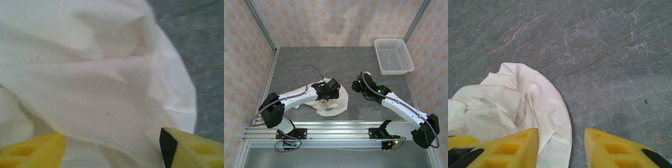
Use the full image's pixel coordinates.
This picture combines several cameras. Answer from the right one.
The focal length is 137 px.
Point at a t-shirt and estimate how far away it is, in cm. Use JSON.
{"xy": [511, 101], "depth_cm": 26.4}
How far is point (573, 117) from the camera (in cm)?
26.4
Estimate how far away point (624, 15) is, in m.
0.277
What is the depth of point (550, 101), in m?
0.275
